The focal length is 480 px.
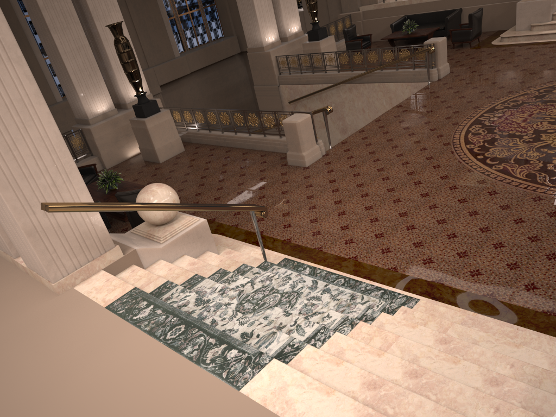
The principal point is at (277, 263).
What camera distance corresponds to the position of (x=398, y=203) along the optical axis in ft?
21.6

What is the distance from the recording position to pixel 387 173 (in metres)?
7.46

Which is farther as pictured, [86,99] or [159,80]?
[159,80]

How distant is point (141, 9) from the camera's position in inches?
702

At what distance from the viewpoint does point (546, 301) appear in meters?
4.41

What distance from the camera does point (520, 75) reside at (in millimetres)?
9895

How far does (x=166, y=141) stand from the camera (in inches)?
413

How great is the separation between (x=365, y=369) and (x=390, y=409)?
0.49 metres

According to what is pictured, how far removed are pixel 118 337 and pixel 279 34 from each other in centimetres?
1320

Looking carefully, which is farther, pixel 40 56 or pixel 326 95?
pixel 40 56

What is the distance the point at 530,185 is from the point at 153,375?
211 inches

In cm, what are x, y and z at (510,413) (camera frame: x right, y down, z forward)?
(134, 87, 276)

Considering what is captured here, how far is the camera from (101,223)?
15.5 feet

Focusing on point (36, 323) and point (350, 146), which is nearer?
point (36, 323)

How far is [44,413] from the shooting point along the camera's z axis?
3.26 metres

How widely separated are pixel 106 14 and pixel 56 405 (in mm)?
9934

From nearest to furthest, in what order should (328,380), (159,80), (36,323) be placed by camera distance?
1. (328,380)
2. (36,323)
3. (159,80)

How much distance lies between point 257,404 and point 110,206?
7.21 ft

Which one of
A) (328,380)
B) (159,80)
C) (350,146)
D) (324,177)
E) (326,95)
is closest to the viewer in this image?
(328,380)

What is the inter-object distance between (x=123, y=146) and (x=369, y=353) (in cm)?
951

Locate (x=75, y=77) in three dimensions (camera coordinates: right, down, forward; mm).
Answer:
(-4394, -4019, 10364)

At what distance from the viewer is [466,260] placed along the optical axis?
17.0 feet

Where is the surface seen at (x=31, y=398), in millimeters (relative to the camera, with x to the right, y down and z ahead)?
(-1765, 968, 3421)
